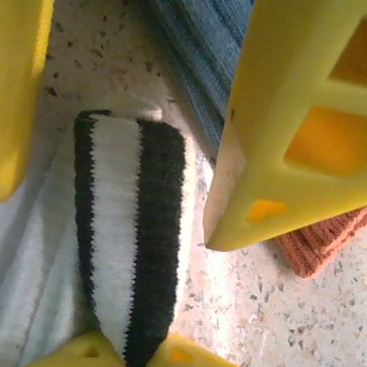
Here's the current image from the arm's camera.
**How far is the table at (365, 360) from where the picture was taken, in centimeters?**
13.9

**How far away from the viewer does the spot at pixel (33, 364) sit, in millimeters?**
71

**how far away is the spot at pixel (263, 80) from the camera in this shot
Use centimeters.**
5.9

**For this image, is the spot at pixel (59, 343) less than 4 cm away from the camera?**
Nope.

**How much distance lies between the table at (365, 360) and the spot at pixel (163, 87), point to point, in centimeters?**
10.7

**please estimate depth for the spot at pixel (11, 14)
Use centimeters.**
6.0

